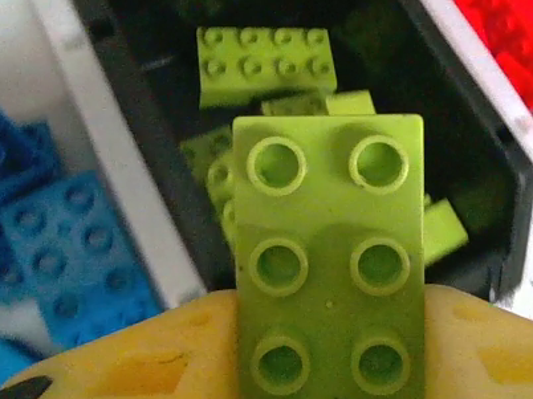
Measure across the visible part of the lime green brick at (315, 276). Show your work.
Physical span ≈ 3.0 cm
Endpoints: (237, 276), (423, 276)
Span in pixels = 423 − 237 = 186 px
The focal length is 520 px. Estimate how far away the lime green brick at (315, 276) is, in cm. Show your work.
Distance from the camera = focal length × physical span / span in pixels = 520 × 3.0 / 186 = 8.4 cm
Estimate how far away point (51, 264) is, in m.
0.165
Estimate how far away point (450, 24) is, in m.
0.203
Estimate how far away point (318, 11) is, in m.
0.257
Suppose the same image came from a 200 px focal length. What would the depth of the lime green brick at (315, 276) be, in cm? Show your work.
Distance from the camera = focal length × physical span / span in pixels = 200 × 3.0 / 186 = 3.2 cm
